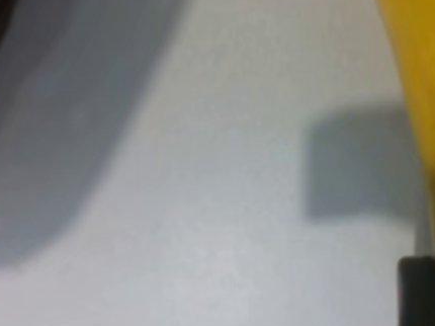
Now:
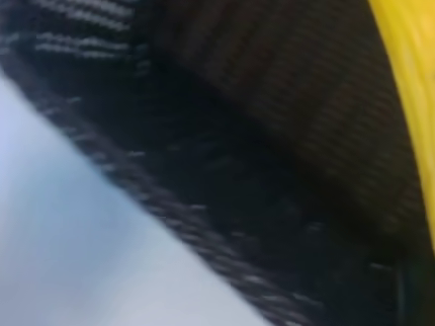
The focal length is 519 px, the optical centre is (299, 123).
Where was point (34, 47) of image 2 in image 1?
out of view
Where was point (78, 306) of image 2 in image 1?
out of view
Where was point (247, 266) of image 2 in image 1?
out of view
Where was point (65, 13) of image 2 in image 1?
out of view
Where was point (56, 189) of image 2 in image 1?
out of view
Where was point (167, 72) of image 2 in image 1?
out of view
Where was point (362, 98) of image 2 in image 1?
out of view
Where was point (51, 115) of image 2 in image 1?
out of view
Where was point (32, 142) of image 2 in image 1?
out of view
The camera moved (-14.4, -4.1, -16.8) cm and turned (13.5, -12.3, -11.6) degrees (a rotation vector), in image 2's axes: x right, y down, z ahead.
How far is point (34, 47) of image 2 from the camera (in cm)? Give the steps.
In image 1: out of view, so can't triangulate
Depth by eye ≈ 27.9 cm
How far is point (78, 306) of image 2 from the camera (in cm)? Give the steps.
In image 1: out of view, so can't triangulate
Depth by eye ≈ 33.7 cm
